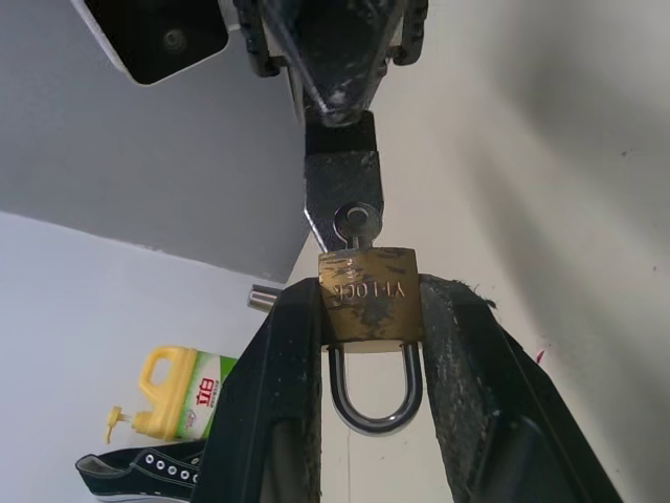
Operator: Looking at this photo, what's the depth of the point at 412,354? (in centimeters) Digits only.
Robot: 9.5
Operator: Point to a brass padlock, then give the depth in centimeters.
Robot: 370,296, 9.2cm
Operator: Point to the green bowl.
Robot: No green bowl in view.
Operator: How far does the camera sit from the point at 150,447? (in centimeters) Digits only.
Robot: 51.6
